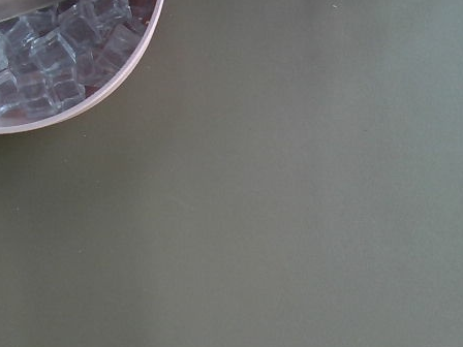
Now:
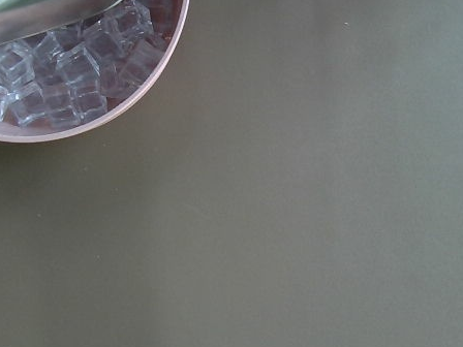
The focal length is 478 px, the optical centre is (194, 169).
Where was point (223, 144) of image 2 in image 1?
[208, 133]
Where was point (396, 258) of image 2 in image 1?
[386, 249]
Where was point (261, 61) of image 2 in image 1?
[247, 46]
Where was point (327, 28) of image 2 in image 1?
[314, 11]
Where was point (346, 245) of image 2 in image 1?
[336, 235]
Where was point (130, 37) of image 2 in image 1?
[108, 22]
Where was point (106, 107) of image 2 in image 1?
[84, 96]
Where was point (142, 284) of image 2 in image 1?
[126, 279]
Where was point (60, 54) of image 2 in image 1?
[34, 40]
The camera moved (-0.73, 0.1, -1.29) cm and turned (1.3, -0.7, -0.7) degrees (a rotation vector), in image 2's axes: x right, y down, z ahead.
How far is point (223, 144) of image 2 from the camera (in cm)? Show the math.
In image 1: (208, 133)
Lens distortion: small
Corrected for the turn = (208, 133) rotated by (-1.3, 0.7, 0.7) degrees = (214, 144)
Shift in x = 214 - 223 = -9 px, too small to triangulate
Depth by eye ≈ 37.7 cm
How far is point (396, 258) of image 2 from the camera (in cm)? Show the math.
In image 1: (386, 249)
Lens distortion: small
Corrected for the turn = (386, 249) rotated by (-1.3, 0.7, 0.7) degrees = (393, 263)
Shift in y = 263 - 258 = 5 px, too small to triangulate
Depth by eye ≈ 36.8 cm
